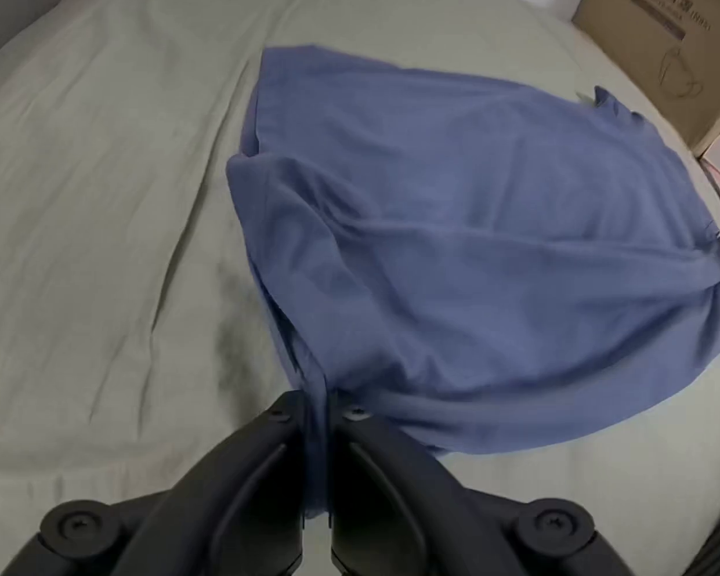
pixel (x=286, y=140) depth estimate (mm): 200
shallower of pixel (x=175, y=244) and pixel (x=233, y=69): pixel (x=175, y=244)
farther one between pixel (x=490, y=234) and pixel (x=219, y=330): pixel (x=490, y=234)
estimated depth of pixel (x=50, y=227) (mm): 145
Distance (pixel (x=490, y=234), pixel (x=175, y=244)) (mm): 190
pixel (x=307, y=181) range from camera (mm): 187
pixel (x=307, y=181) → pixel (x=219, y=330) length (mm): 101
